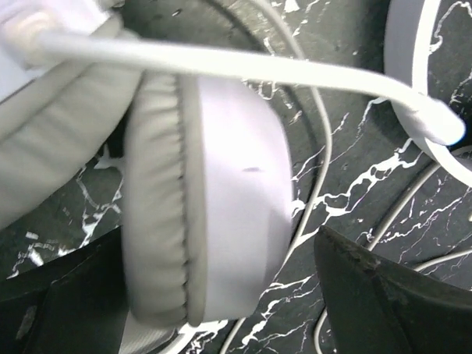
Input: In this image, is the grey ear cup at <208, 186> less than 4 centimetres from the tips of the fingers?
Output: No.
